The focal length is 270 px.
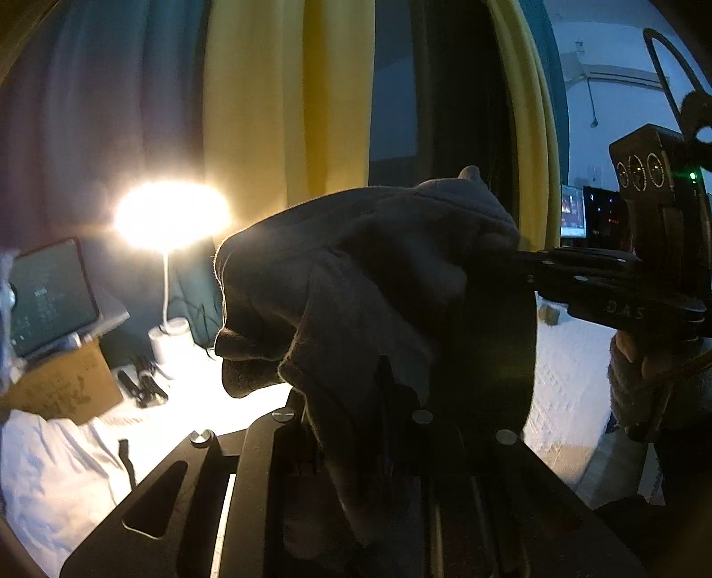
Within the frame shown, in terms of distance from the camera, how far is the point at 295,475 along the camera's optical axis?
6.5cm

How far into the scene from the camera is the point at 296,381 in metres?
0.078

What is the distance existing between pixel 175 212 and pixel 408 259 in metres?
0.341

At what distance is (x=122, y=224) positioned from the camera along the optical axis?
1.023 feet

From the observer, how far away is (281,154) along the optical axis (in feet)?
1.412

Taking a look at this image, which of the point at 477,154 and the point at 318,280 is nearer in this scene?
the point at 318,280

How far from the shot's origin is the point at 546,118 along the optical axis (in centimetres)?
60.7

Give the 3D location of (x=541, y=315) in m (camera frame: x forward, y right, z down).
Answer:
(0.537, 0.447, 0.047)

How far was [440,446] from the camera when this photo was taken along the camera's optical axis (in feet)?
0.209

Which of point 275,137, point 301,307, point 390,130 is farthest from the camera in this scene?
point 390,130

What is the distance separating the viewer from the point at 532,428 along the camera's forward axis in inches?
11.18

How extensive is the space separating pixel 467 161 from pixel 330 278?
119.6cm

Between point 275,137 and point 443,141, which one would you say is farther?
point 443,141

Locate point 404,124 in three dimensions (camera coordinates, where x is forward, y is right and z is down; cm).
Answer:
(98.2, 21.8, -72.0)

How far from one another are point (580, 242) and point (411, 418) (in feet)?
5.380

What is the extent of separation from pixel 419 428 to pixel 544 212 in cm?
93.8

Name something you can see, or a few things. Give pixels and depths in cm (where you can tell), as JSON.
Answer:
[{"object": "small dark grey garment", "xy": [365, 275], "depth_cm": 10.4}, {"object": "laptop", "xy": [49, 297]}, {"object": "cardboard box", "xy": [66, 387]}, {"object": "bright desk lamp", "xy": [171, 218], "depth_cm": 30.1}]

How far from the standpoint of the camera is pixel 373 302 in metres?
0.101
